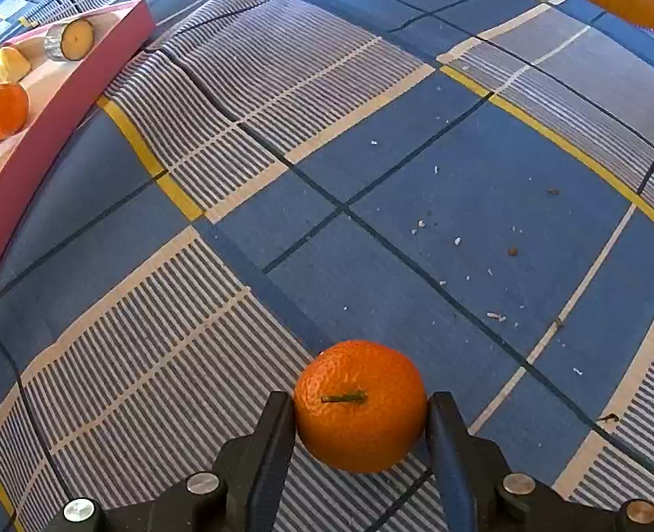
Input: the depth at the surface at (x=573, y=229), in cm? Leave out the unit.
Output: 16.4
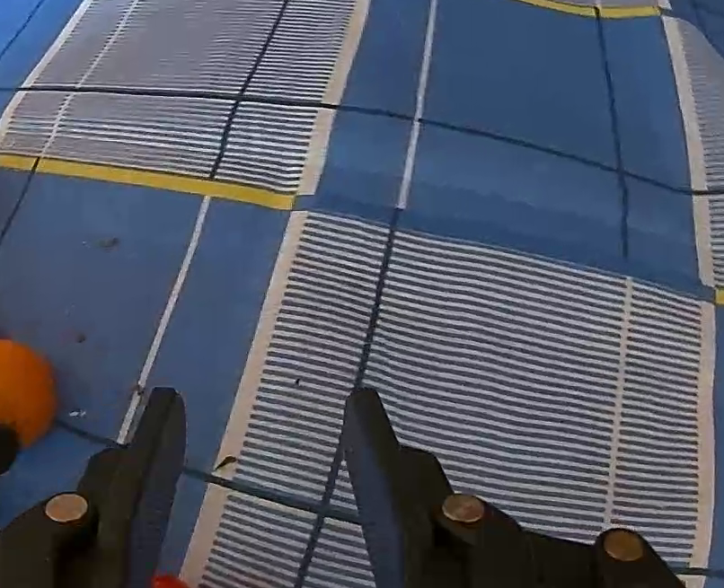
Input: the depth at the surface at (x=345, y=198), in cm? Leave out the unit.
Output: 21.5
